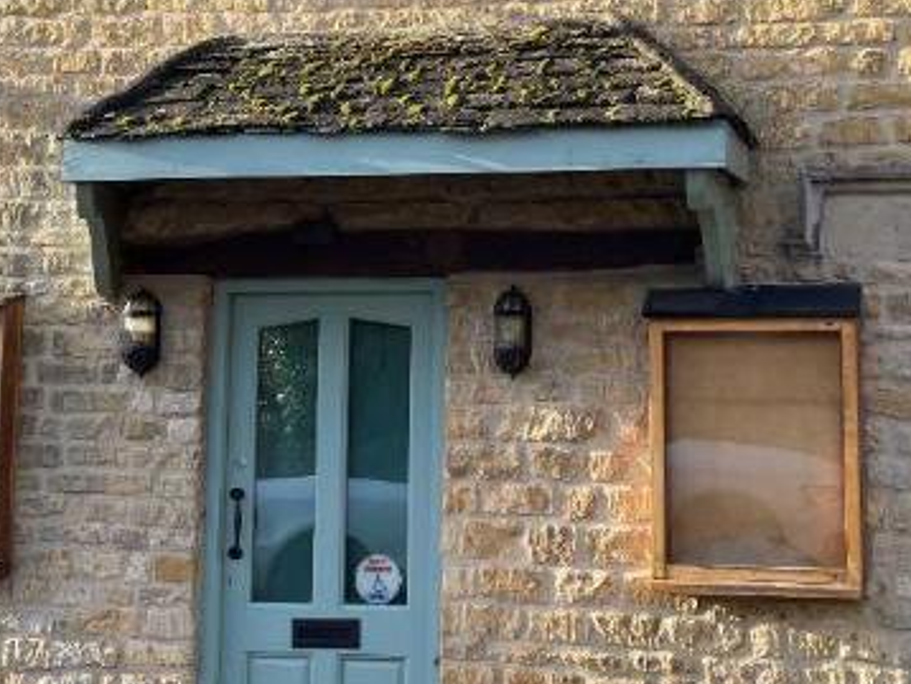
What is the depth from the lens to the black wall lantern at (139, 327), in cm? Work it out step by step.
Edge pixels: (140, 288), (140, 377)
True size across the line of sight: about 40.0 cm
Size in pixels = 377 - 288 = 89 px
Focal length: about 1450 px
Depth = focal length * true size / size in pixels = 1450 * 40.0 / 89 = 651.7 cm
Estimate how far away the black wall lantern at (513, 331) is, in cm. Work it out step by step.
Edge pixels: (513, 285), (513, 376)
True size across the line of sight: about 38.9 cm
Size in pixels = 376 - 285 = 91 px
Depth = focal length * true size / size in pixels = 1450 * 38.9 / 91 = 619.8 cm
